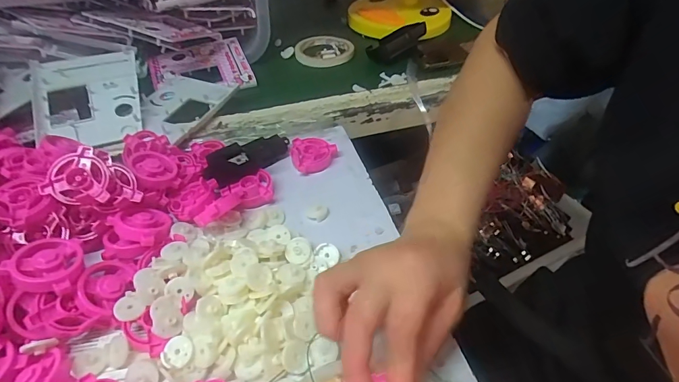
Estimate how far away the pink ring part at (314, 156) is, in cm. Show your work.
Edges: (289, 153), (338, 153)
Real span: about 5.8 cm
Span in the image = 338 - 289 = 49 px
Focal length: about 390 px
Depth = focal length * real span / span in the image = 390 * 5.8 / 49 = 46.2 cm
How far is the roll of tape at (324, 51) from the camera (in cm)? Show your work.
Edges: (294, 53), (354, 49)
Real span: about 10.4 cm
Span in the image = sqrt((354 - 294)^2 + (53 - 49)^2) = 60 px
Depth = focal length * real span / span in the image = 390 * 10.4 / 60 = 67.6 cm
